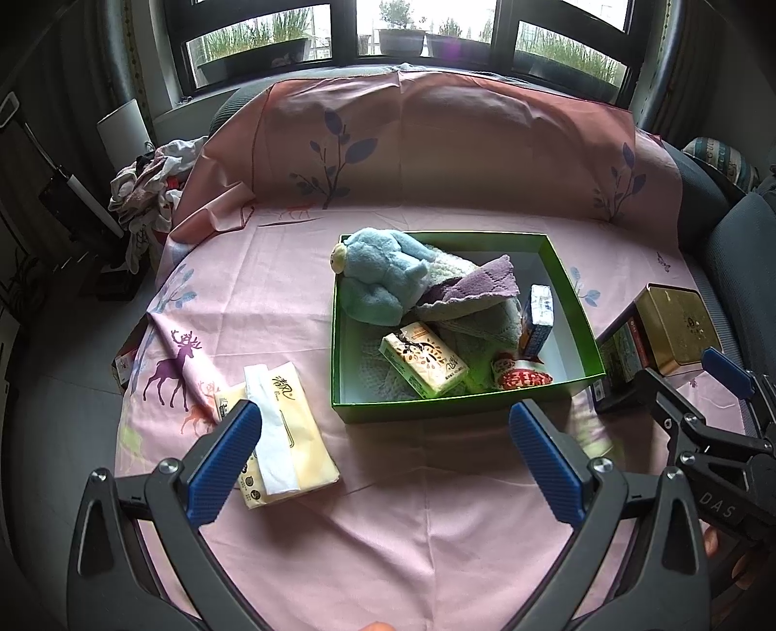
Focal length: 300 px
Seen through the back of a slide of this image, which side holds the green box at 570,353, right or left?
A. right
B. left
B

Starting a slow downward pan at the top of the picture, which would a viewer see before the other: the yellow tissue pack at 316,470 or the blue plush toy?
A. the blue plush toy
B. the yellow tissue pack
A

